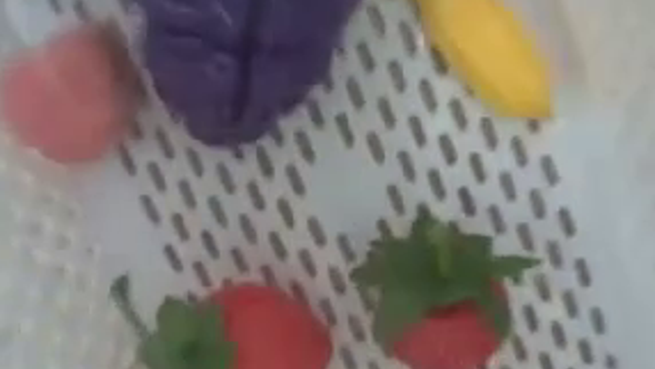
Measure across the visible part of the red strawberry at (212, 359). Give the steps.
Physical span ~ 5.1 cm
Edges: (141, 356), (327, 365)
Span in pixels = sqrt((327 - 141)**2 + (365 - 356)**2) = 186 px
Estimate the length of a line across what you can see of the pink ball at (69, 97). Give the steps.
Physical span ~ 2.9 cm
Edges: (44, 44), (97, 158)
Span in pixels = sqrt((97 - 44)**2 + (158 - 44)**2) = 126 px
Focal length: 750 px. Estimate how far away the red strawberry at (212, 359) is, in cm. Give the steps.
Distance from the camera = focal length * physical span / span in pixels = 750 * 5.1 / 186 = 20.6 cm
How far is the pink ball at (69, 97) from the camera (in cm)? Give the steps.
Distance from the camera = focal length * physical span / span in pixels = 750 * 2.9 / 126 = 17.3 cm
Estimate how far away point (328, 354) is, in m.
0.20
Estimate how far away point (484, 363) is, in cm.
20.7
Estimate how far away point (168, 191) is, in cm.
19.9
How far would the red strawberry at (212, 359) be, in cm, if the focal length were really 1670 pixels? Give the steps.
Distance from the camera = focal length * physical span / span in pixels = 1670 * 5.1 / 186 = 45.8 cm
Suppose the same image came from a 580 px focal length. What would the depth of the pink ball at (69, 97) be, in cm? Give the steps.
Distance from the camera = focal length * physical span / span in pixels = 580 * 2.9 / 126 = 13.3 cm
